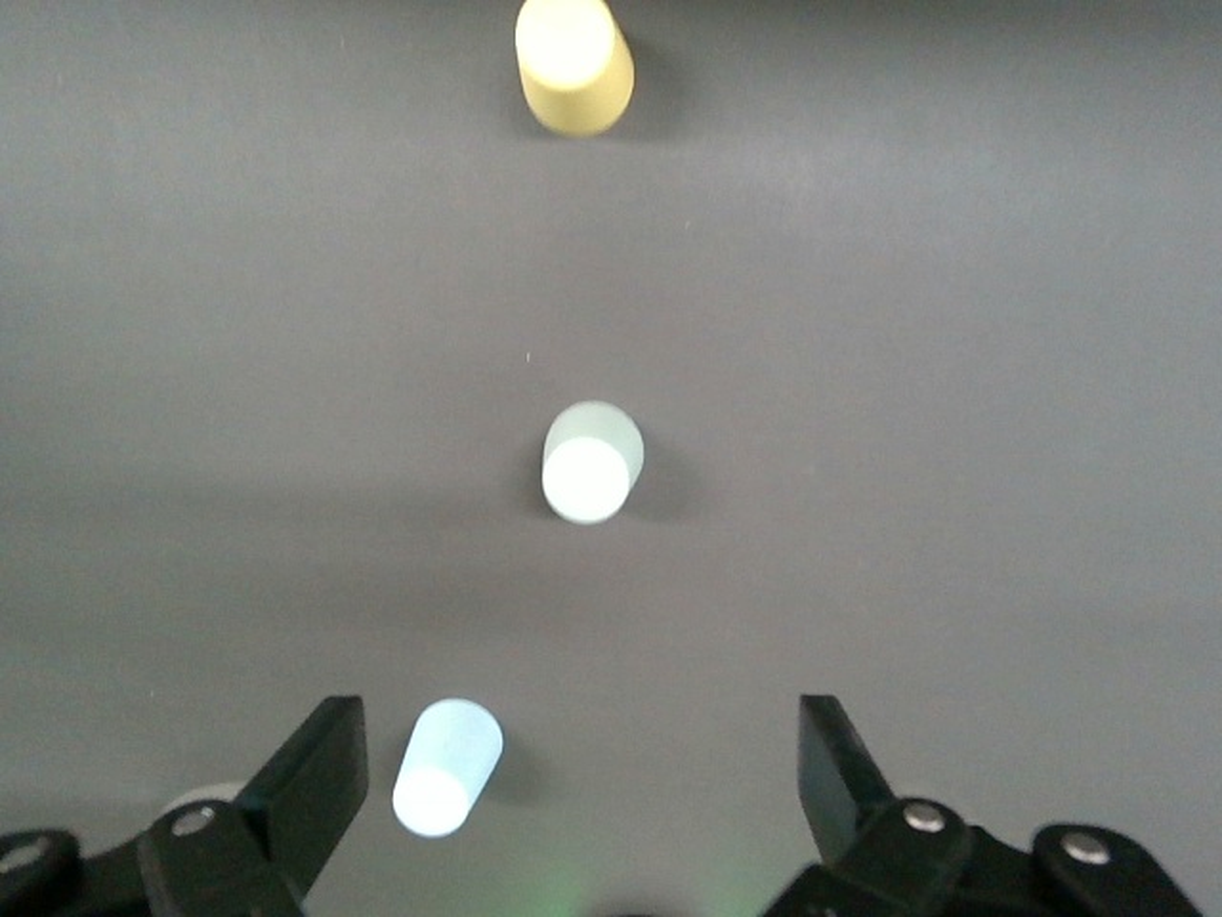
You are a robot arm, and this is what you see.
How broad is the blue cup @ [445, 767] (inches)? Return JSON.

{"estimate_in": 2.7}

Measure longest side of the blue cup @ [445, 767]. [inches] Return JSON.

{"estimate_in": 4.3}

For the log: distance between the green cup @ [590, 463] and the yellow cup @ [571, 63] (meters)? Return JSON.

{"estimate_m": 0.233}

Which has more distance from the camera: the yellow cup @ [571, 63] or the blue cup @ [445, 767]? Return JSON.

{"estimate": "blue cup"}

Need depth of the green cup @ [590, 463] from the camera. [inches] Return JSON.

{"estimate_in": 18.4}

